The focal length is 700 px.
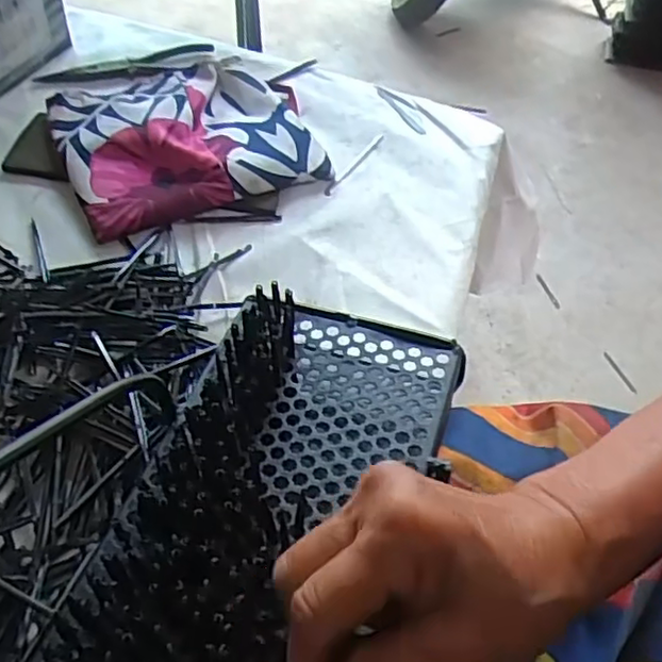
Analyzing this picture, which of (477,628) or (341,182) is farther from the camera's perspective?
(341,182)

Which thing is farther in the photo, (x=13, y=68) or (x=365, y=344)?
(x=13, y=68)

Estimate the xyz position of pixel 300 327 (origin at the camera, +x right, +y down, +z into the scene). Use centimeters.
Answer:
(-1.9, -0.2, 44.6)

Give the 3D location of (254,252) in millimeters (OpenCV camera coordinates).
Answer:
(-65, -67, 599)

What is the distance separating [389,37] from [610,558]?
2216 mm

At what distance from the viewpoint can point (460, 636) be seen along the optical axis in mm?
229

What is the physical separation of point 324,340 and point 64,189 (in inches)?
13.39

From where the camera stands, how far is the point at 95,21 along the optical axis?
2.788 ft

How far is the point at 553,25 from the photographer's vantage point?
2.302 metres

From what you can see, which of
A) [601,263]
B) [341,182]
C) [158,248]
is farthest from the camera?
[601,263]

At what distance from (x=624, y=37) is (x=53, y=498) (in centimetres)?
216.4

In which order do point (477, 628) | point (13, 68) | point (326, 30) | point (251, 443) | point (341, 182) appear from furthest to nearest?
1. point (326, 30)
2. point (13, 68)
3. point (341, 182)
4. point (251, 443)
5. point (477, 628)

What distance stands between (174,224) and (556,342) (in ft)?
2.956

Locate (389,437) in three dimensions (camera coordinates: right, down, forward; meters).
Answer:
(0.032, 0.059, 0.388)

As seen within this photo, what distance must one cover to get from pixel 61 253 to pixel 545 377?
3.006 ft

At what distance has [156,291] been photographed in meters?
0.559

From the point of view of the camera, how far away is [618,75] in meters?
2.076

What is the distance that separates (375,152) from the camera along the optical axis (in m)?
0.716

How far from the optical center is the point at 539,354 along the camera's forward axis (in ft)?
4.217

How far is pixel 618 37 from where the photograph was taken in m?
2.086

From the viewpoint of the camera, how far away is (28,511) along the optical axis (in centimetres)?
42.2

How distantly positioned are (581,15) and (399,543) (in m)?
2.557

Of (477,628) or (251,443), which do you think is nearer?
(477,628)
